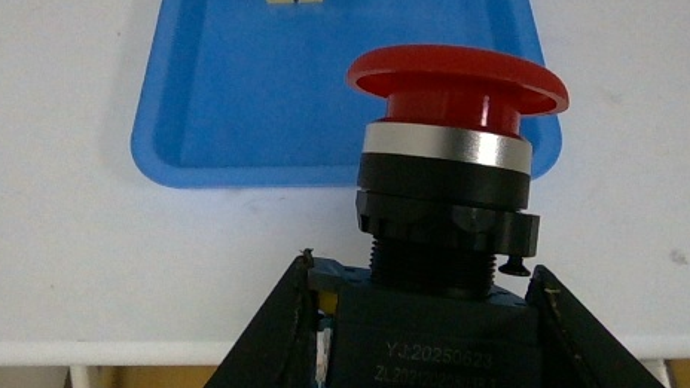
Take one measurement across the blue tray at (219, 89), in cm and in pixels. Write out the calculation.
Actual span: about 26.1 cm
Edges: (158, 20), (533, 20)
Span in pixels = 533 - 158 = 375 px
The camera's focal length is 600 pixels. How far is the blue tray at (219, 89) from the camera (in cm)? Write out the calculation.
Depth = focal length * actual span / span in pixels = 600 * 26.1 / 375 = 41.8 cm
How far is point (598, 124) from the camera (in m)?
0.407
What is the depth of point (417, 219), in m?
0.086
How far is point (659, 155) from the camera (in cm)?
39.4
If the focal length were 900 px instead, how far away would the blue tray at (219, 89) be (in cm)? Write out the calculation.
Depth = focal length * actual span / span in pixels = 900 * 26.1 / 375 = 62.6 cm
